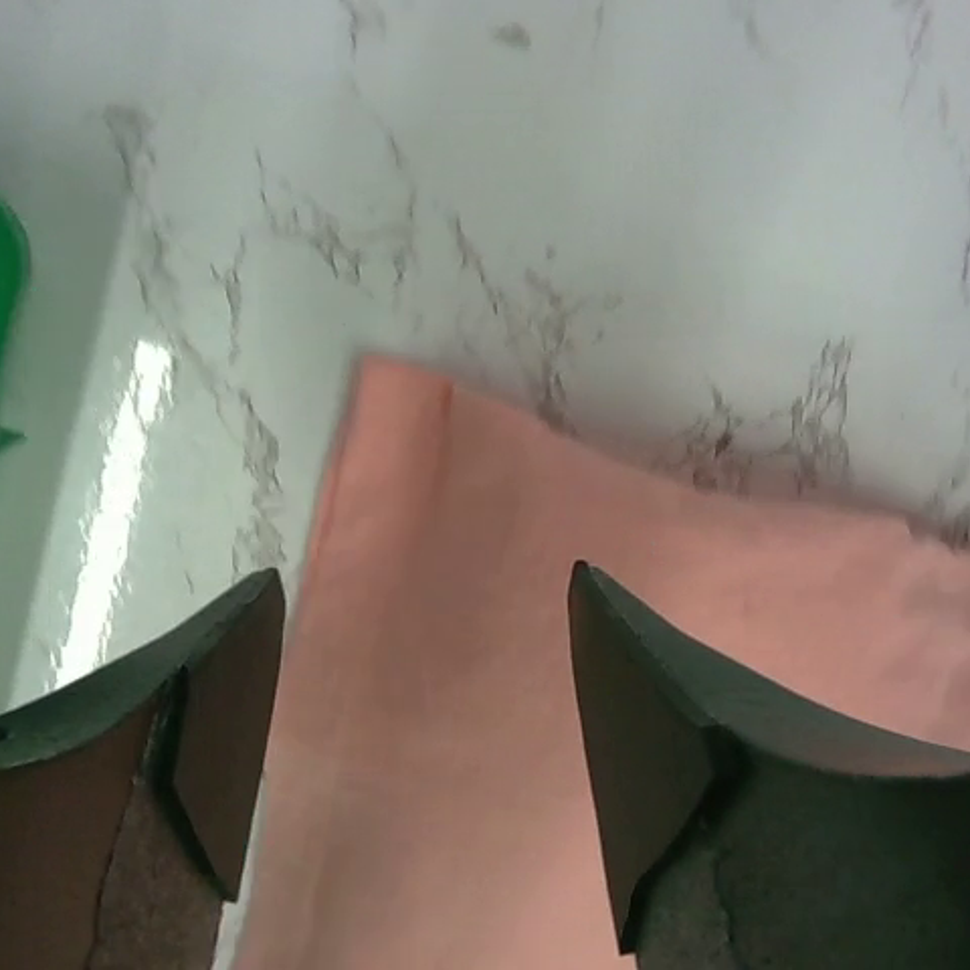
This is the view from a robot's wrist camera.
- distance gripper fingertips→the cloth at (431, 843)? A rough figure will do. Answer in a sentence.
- The cloth at (431, 843) is located 18 cm from the end effector's fingertips.
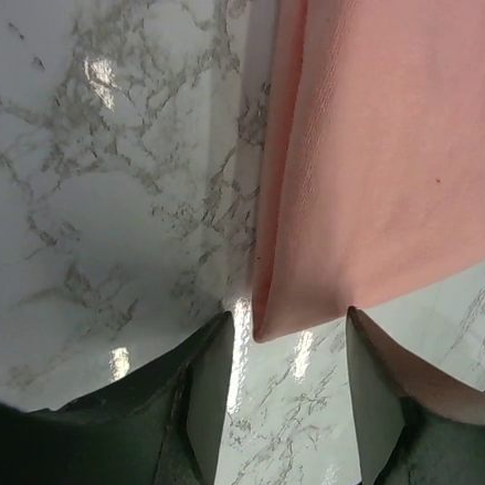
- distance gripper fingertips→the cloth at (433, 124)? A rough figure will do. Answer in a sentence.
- The cloth at (433, 124) is located 8 cm from the end effector's fingertips.
